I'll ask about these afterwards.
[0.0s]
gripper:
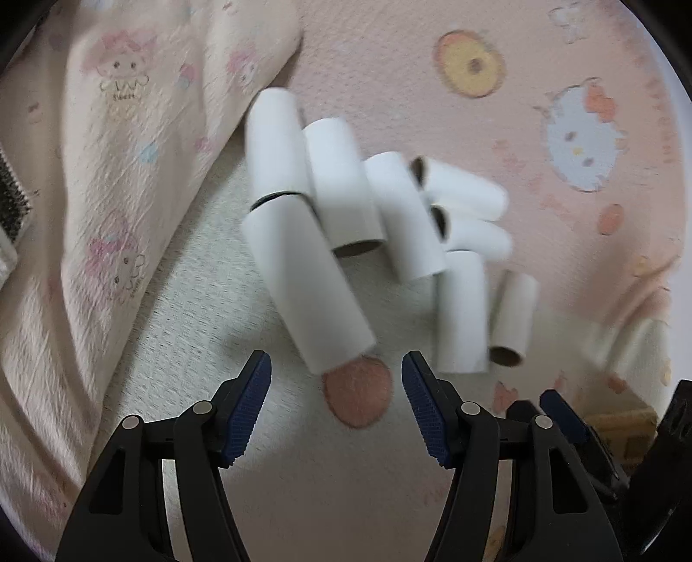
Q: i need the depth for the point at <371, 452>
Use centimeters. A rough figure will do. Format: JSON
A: {"result_cm": 17}
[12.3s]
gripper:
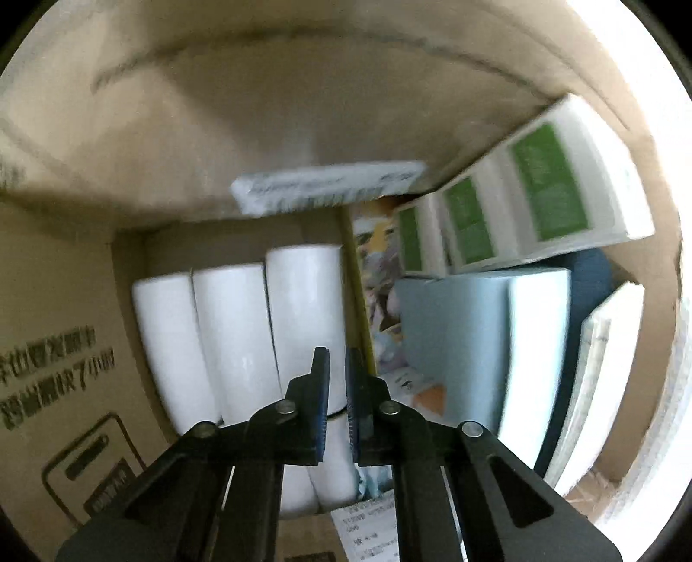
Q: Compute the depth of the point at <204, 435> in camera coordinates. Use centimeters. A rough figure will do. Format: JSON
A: {"result_cm": 6}
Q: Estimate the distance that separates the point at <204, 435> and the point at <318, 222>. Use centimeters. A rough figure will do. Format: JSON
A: {"result_cm": 17}
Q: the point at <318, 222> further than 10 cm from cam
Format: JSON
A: {"result": true}
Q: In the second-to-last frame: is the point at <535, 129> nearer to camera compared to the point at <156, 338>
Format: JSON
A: {"result": false}
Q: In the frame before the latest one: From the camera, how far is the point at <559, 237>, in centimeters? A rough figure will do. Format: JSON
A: {"result_cm": 28}
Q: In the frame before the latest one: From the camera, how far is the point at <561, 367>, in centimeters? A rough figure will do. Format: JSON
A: {"result_cm": 33}
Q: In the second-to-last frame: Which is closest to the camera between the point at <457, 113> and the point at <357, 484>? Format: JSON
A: {"result": "point at <357, 484>"}
